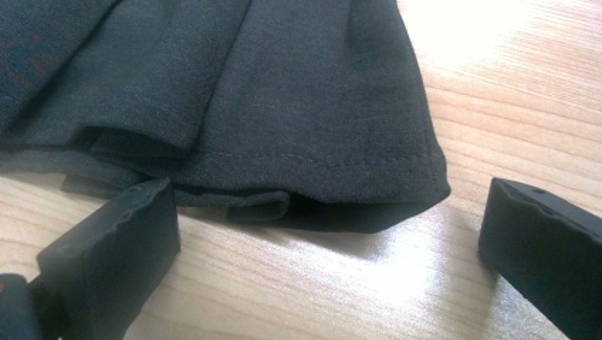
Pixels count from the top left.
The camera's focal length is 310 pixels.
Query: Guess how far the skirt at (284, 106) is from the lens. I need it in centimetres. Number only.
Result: 9.7
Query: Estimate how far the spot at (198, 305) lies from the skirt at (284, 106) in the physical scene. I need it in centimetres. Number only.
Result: 6.6
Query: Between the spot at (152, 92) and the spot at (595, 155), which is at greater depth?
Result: spot at (595, 155)
